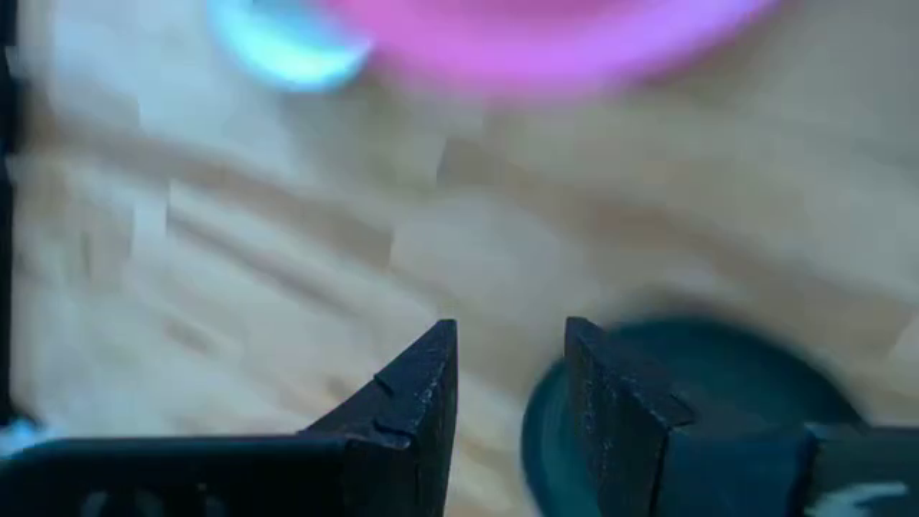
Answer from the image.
Q: Does 5.6cm of forward motion overshoot the teal plate near x=747, y=376, in terms of where the gripper's fingertips end up? Yes or no?
A: no
Q: In the picture, would the teal plate near x=747, y=376 be moved right or left to get to the magenta plate near x=546, y=36?
A: left
Q: If the robot picked up the magenta plate near x=546, y=36, which way would it have to carry it in the image to reach the teal plate near x=747, y=376, down or up?
A: down
